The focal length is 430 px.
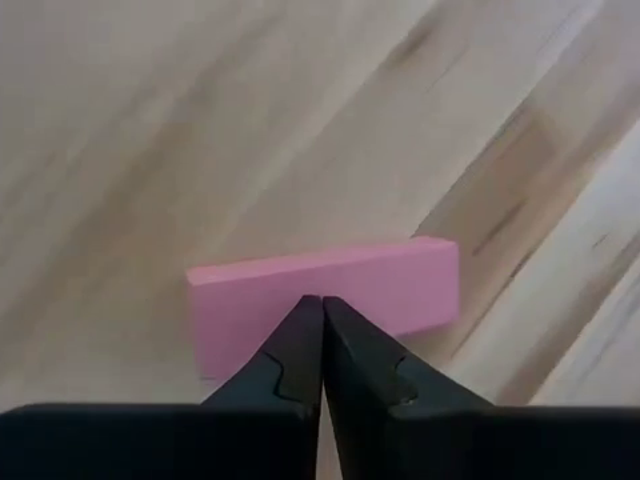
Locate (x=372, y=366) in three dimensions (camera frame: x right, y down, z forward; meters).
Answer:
(0.008, 0.020, 0.071)

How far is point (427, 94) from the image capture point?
3.83 inches

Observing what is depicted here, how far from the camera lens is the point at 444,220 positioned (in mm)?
106

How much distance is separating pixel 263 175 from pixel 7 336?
58 mm

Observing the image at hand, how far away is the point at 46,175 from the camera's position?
7.3cm

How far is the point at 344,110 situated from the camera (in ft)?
0.299

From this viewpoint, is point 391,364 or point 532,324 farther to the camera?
point 532,324

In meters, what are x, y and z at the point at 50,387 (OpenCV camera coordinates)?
(-0.054, 0.029, 0.081)

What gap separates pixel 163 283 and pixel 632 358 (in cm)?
14.6

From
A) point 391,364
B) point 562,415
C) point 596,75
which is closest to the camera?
point 562,415

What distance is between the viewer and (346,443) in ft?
0.261

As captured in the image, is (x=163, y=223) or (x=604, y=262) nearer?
(x=163, y=223)

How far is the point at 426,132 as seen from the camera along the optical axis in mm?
99

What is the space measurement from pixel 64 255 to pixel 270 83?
0.168 feet

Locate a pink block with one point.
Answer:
[314,271]

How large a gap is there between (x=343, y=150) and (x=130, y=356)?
62mm

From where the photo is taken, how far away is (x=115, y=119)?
7.5 centimetres

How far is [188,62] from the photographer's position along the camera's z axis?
3.07 inches
